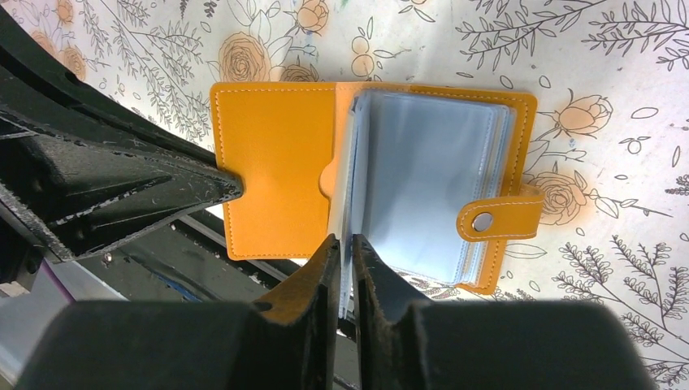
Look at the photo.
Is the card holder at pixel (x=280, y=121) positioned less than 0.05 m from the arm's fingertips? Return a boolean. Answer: False
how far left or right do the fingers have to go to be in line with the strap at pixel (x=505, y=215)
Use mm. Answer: Something like 69 mm to the right.
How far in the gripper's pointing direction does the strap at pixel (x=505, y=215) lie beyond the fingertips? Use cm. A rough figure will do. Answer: 1 cm forward.
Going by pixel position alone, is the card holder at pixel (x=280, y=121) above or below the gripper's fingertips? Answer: The card holder at pixel (x=280, y=121) appears above the gripper's fingertips in the picture.
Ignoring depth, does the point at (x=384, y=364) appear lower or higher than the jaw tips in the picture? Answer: In the picture, the point at (x=384, y=364) appears lower than the jaw tips.
